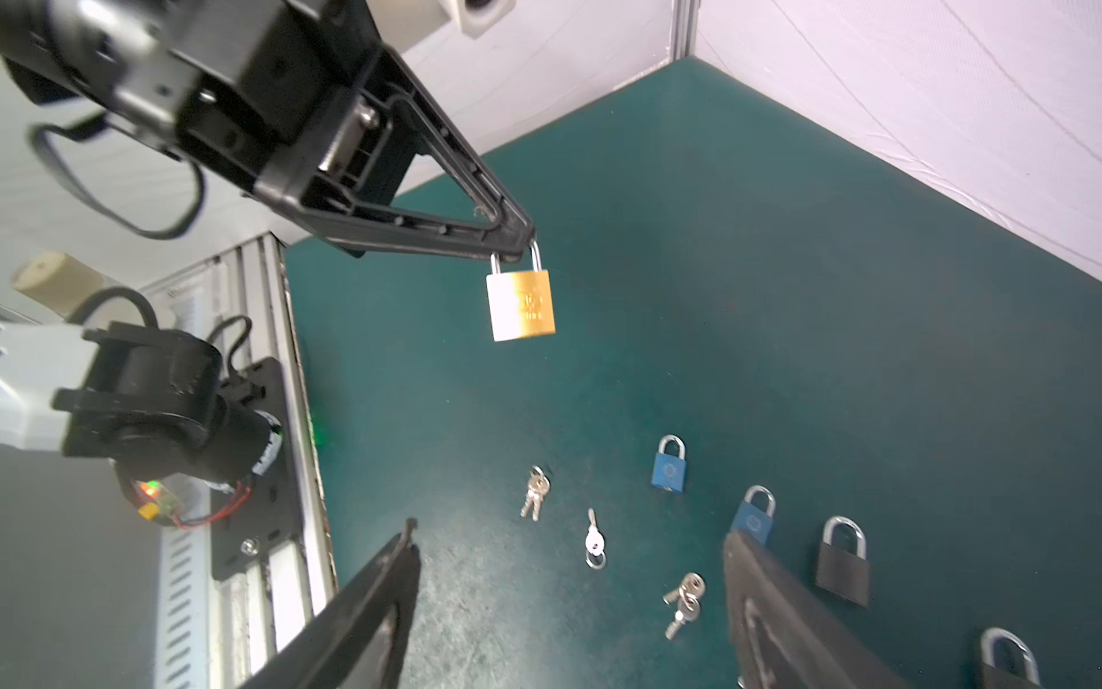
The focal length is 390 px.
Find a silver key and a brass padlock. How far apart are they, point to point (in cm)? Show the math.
Silver key: pixel (537, 482), depth ≈ 33.1 cm
Brass padlock: pixel (522, 314), depth ≈ 15.3 cm
Difference in the image plane ≈ 12.7 cm
Depth difference = 33.1 - 15.3 = 17.8 cm
Distance = √(difference in the image plane² + depth difference²) = √(12.7² + 17.8²) = 21.9 cm
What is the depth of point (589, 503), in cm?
31.9
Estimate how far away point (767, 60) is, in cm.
57.4
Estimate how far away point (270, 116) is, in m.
0.115
